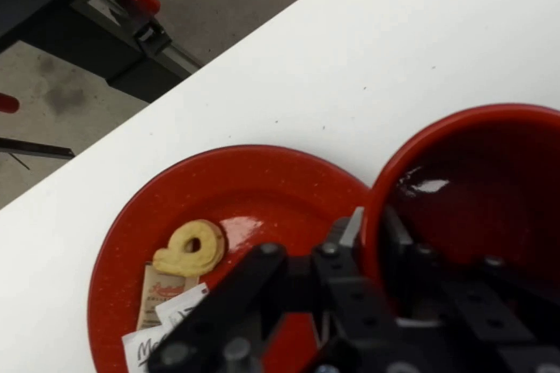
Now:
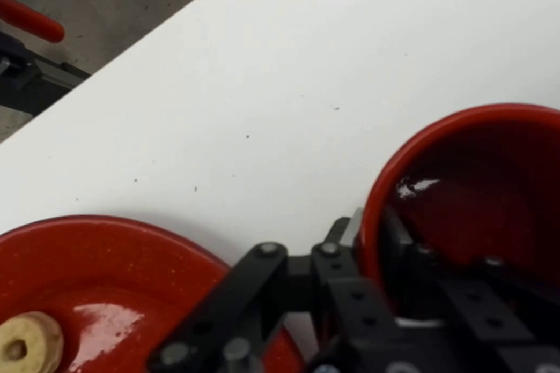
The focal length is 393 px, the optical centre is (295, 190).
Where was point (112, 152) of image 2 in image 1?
[257, 100]
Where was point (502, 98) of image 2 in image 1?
[557, 59]
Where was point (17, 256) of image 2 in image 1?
[195, 176]
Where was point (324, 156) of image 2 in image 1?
[422, 102]
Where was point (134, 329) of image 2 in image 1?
[277, 231]
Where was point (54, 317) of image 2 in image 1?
[215, 224]
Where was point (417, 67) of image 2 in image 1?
[494, 36]
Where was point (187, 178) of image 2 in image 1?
[316, 120]
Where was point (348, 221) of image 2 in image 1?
on the gripper
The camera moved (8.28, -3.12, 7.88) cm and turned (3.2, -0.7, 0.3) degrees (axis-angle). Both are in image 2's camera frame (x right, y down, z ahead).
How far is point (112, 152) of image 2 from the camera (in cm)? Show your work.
Same point in image 1: (257, 100)
Lens distortion: small
Corrected for the turn = (257, 100) rotated by (-3.2, 0.7, -0.3) degrees = (262, 123)
Parallax in x = 262 − 112 = 150 px
Pixels from centre = 262 − 295 = -33 px
Depth = (focal length × move right − pixels from centre × move ahead) ÷ parallax = (393 × 8.28 − (-33) × 7.88) ÷ 150 = (3254.04 − (-260.04)) ÷ 150 = 3514.08 ÷ 150 = 23.4 cm
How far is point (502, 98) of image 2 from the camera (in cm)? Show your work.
Same point in image 1: (557, 59)
Lens distortion: small
Corrected for the turn = (557, 59) rotated by (-3.2, 0.7, -0.3) degrees = (559, 81)
Parallax in x = 559 − 502 = 57 px
Pixels from centre = 559 − 295 = 264 px
Depth = (focal length × move right − pixels from centre × move ahead) ÷ parallax = (393 × 8.28 − 264 × 7.88) ÷ 57 = (3254.04 − 2080.32) ÷ 57 = 1173.72 ÷ 57 = 20.6 cm
